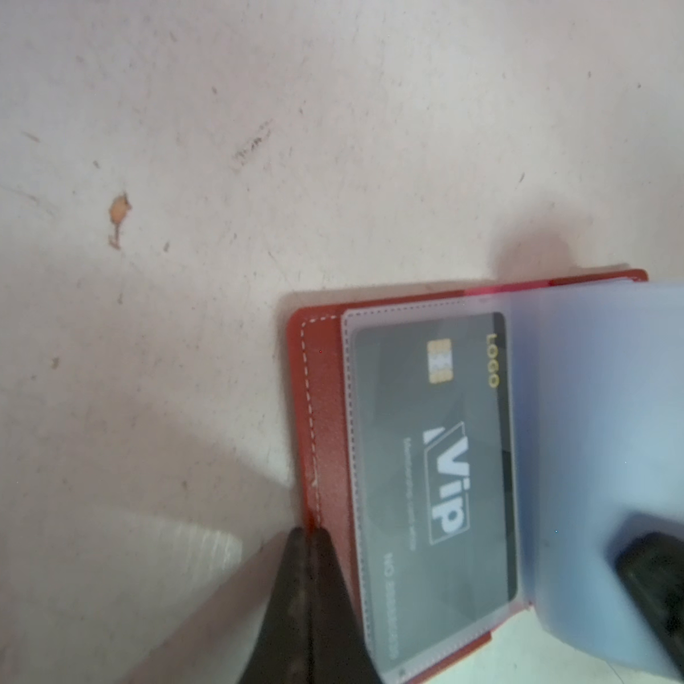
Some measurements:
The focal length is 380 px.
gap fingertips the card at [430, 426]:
4.6 cm
